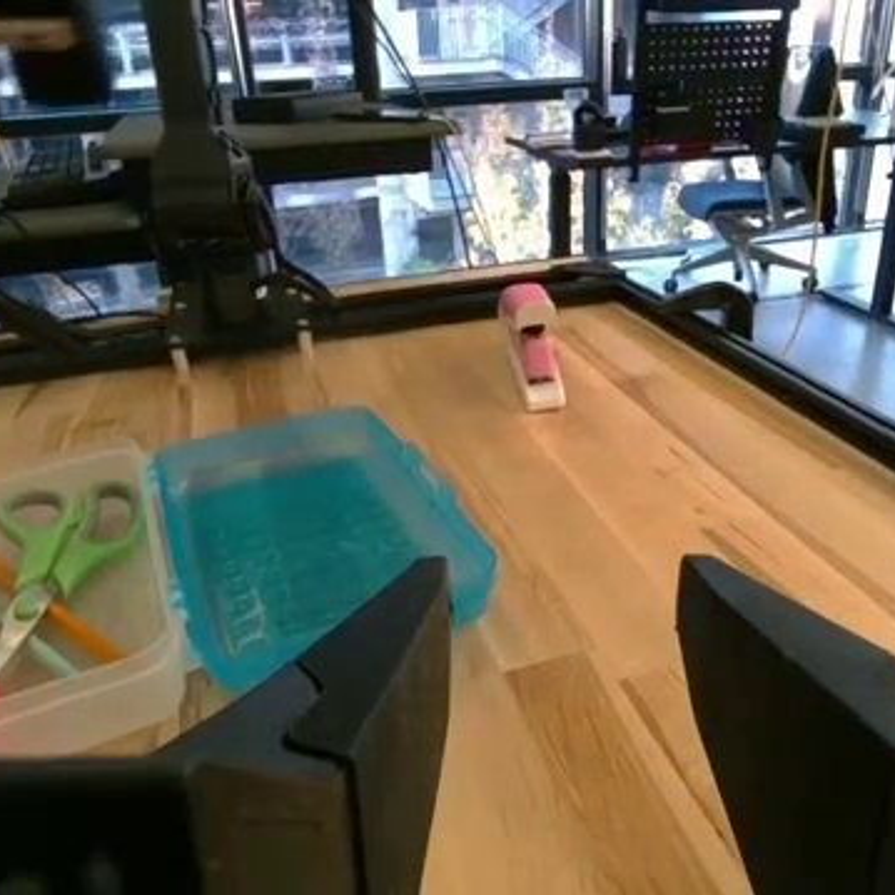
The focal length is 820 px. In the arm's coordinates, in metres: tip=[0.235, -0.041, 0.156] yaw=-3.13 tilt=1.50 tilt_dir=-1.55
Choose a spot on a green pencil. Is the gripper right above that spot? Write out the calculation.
Green pencil: at (51, 651)
Where the gripper would land: below the image
Gap right in the image ≈ -0.213 m
Gap up in the image ≈ 0.192 m
Image right, in the arm's axes = (cos(yaw), sin(yaw)) = (cos(-3.13), sin(-3.13)) = (-1.000, -0.012)
Image up, in the arm's axes = (-sin(yaw), cos(yaw)) = (0.012, -1.000)
Move = gap right × image right + gap up × image up = -0.213 × (-1.000, -0.012) + 0.192 × (0.012, -1.000) = (0.215, -0.189) m
New position = tip + move = (0.235, -0.041) + (0.215, -0.189) = (0.450, -0.230) m
Length of the move = √(0.215² + (-0.189)²) = 0.286 m
Lined up (within 0.02 m)? 0.286 ≥ 0.02, so no
